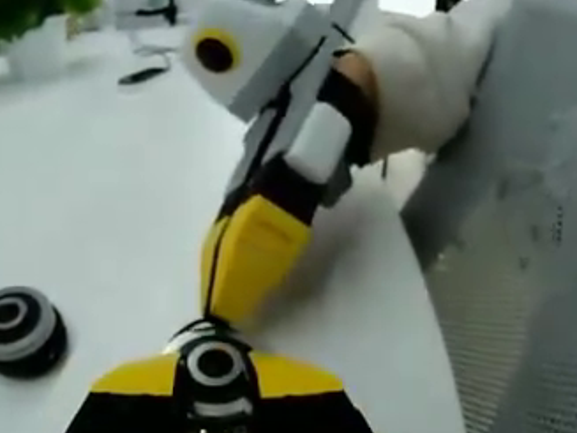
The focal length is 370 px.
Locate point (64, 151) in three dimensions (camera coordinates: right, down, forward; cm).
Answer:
(-21.1, -6.0, 30.7)

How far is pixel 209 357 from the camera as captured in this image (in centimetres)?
13.0

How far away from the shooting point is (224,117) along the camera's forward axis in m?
0.413

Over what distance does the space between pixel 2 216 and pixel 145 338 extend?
157 mm

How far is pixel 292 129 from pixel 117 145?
9.21 inches

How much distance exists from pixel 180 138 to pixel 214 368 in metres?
0.271

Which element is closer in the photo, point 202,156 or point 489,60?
point 489,60

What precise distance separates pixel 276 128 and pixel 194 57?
61 millimetres

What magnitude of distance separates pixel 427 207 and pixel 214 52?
18.0 cm

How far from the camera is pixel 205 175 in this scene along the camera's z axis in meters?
0.287

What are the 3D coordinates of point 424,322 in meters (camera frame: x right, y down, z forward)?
(0.071, 0.054, 0.178)

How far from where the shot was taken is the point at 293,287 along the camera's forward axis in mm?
193

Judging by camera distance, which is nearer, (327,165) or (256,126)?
(327,165)

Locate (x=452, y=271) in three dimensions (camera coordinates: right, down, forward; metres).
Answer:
(0.107, 0.036, 0.227)

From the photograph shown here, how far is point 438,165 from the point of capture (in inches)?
10.24

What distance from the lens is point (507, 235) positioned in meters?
0.199

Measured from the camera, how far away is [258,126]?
217 mm

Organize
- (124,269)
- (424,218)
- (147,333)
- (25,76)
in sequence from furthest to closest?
1. (25,76)
2. (424,218)
3. (124,269)
4. (147,333)

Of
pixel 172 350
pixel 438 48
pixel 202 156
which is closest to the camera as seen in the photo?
pixel 172 350

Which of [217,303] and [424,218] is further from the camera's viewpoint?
[424,218]

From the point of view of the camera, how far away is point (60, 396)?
11.7cm

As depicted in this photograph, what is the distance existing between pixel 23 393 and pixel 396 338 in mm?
165

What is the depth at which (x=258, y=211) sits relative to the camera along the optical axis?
142mm
